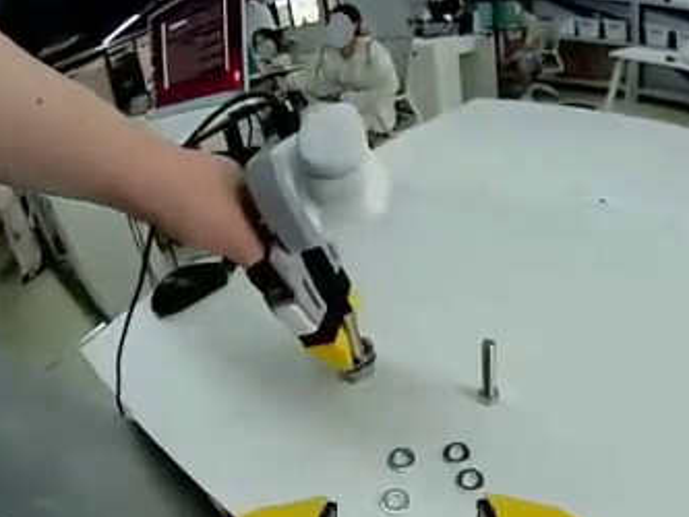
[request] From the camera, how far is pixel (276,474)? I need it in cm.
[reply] 29.8
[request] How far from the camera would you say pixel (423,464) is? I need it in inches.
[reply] 11.0
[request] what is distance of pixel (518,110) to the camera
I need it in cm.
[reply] 102.9
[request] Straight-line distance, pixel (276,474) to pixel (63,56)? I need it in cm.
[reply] 633.0
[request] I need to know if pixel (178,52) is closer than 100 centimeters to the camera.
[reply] yes
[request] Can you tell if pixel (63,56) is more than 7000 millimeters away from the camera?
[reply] no
